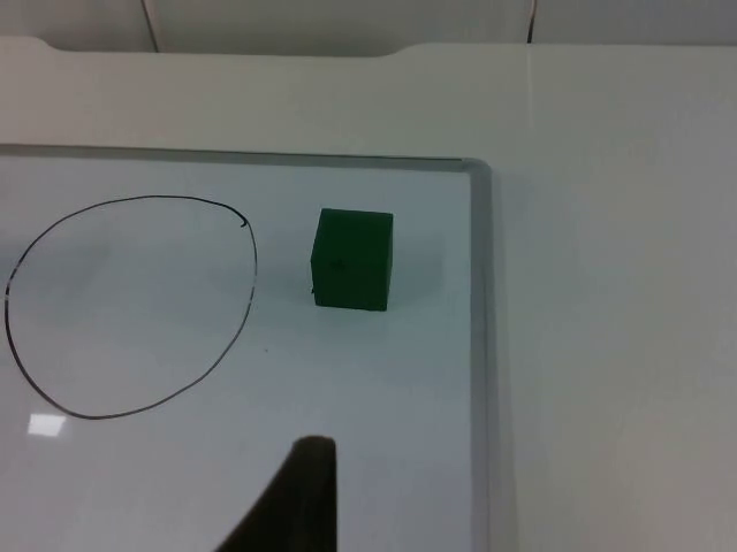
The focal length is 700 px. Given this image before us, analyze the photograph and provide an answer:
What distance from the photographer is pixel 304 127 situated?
2.089ft

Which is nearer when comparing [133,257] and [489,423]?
[489,423]

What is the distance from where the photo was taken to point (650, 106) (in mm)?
638

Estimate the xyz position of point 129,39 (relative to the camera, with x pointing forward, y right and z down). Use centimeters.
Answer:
(77.1, -25.9, -28.0)

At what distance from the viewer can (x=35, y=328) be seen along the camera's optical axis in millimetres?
487

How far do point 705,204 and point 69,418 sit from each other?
48.4 cm

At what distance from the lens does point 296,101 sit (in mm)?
663

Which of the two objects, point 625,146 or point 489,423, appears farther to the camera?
point 625,146

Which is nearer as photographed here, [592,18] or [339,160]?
[339,160]

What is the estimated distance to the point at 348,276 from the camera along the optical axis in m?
0.459

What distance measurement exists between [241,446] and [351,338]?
0.102 meters

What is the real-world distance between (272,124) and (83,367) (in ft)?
0.944

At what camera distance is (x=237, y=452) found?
1.370 feet

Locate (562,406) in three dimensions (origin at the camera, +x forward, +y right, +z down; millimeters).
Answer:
(434, 120, 68)

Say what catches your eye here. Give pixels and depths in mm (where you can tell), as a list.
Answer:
- ring [130, 304]
- green cube [351, 259]: 449 mm

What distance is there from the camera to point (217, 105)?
66.4cm

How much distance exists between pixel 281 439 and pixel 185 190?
0.253 m

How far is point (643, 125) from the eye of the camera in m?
0.619
